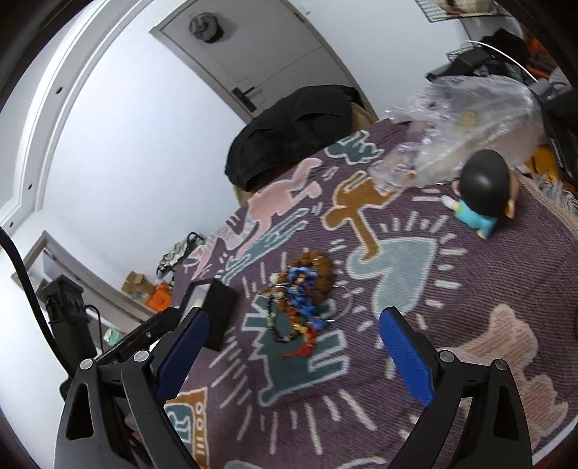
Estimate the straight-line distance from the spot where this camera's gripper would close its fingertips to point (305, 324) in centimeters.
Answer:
13.4

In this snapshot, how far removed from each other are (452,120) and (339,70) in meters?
1.593

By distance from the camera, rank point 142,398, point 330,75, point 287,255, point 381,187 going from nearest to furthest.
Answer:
point 142,398 < point 381,187 < point 287,255 < point 330,75

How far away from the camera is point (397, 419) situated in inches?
5.24

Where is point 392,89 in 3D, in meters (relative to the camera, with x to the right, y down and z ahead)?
(0.590, -0.940, 0.969)

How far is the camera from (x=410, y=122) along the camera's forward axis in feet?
0.904

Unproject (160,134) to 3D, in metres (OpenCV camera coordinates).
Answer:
(-1.053, -0.913, 1.380)

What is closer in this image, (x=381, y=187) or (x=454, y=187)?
(x=454, y=187)

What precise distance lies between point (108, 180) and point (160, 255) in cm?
99.3

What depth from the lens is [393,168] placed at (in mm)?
290

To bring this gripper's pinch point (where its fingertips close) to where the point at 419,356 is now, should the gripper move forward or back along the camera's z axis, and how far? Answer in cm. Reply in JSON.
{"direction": "back", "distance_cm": 6.2}

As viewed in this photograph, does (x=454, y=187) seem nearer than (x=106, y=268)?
Yes

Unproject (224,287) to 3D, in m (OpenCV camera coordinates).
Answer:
(-0.119, 0.069, 0.374)

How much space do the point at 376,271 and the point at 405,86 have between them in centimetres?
116.8

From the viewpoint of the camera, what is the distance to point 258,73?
122.6cm

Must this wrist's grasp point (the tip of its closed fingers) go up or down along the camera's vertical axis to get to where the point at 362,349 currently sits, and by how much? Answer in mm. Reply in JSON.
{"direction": "down", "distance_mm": 65}

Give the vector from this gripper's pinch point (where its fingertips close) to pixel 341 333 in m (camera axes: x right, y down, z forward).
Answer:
(0.052, 0.056, 0.098)

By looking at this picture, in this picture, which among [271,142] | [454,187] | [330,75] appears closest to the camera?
[454,187]

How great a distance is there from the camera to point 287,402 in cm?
20.7

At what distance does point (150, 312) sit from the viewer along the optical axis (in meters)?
2.423

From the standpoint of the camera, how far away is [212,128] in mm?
1452

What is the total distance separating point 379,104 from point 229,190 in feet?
4.564

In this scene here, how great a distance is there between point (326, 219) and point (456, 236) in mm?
209

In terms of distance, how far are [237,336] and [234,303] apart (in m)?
0.070

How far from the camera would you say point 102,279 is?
7.107ft

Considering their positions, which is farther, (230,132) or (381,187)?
(230,132)

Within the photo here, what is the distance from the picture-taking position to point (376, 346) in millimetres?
192
